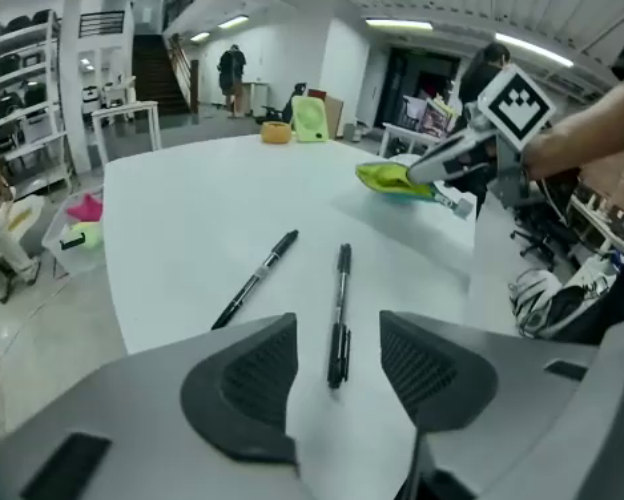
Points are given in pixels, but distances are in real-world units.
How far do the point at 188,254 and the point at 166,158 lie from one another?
363mm

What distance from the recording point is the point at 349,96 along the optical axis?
348.6cm

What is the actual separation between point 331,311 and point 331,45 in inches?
165.82

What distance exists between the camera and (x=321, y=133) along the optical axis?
633 millimetres

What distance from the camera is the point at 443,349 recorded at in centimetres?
6.0

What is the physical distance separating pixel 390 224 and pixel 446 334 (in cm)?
25.2

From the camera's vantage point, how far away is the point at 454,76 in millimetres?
2877

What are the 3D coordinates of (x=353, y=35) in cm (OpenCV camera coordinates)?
(67.4, -406.7, 247.4)

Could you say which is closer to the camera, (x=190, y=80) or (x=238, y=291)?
(x=238, y=291)

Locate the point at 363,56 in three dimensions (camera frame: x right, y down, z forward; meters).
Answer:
(1.011, -4.098, 2.993)

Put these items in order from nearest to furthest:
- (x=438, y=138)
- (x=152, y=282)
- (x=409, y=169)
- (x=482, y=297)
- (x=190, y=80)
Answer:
(x=152, y=282) < (x=409, y=169) < (x=482, y=297) < (x=438, y=138) < (x=190, y=80)

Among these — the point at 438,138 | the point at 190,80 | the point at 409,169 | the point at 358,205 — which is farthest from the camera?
the point at 190,80

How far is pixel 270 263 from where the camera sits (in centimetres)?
20.4

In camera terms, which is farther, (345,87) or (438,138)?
(345,87)

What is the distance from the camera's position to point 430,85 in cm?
331.8

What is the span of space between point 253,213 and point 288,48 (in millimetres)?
4445

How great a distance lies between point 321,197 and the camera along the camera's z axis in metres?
0.337

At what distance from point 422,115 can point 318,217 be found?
202.3 centimetres

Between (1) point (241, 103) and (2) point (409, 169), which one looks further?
(1) point (241, 103)

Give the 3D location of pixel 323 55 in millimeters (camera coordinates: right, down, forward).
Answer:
(111, -3281, 2457)

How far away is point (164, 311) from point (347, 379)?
0.154 meters

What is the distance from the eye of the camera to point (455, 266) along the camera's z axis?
0.764 feet

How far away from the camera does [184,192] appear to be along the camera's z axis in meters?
0.299
